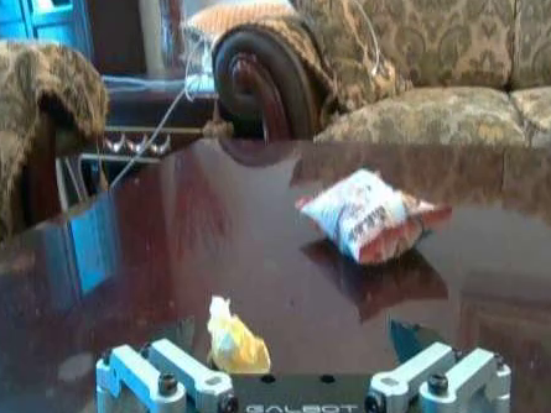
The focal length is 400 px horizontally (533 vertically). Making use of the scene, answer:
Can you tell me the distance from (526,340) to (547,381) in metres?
0.029

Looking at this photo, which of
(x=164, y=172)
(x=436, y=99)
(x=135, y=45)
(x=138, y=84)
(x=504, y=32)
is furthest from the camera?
(x=135, y=45)

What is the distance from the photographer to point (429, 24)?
142.9 cm

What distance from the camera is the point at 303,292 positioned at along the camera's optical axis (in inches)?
11.48

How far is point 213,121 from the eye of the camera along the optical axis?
4.120ft

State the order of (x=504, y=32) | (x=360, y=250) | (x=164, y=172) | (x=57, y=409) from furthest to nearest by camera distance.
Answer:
1. (x=504, y=32)
2. (x=164, y=172)
3. (x=360, y=250)
4. (x=57, y=409)

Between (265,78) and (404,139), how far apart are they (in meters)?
0.398

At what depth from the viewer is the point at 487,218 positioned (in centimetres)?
37.5

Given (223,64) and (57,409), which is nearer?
(57,409)

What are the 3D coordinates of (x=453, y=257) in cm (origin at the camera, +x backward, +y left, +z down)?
(-31.6, -13.8, 3.0)

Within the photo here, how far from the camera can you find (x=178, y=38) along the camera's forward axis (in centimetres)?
205.5

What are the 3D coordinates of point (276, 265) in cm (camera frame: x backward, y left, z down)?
(-32.8, -0.1, 3.6)

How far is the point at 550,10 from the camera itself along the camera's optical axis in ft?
4.272

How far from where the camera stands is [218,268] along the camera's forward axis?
32.9cm

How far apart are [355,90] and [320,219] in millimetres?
892

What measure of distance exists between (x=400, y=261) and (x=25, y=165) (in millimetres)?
793

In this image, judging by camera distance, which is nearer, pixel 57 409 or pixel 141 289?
pixel 57 409

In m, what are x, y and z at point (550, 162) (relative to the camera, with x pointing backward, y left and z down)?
(-0.503, -0.341, -0.041)

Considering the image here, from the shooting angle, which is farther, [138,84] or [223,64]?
[138,84]

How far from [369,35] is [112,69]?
147.4 centimetres

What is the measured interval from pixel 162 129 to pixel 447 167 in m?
1.076

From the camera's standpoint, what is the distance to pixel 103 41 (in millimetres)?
2107

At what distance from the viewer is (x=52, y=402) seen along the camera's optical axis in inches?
8.44
